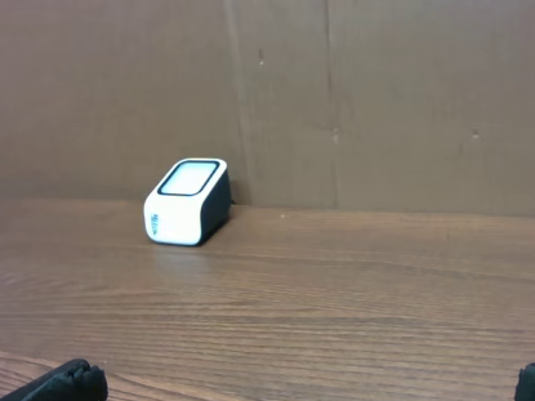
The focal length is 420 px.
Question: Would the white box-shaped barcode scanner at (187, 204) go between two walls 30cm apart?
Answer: yes

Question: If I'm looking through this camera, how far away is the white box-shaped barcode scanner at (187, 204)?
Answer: 55.3cm

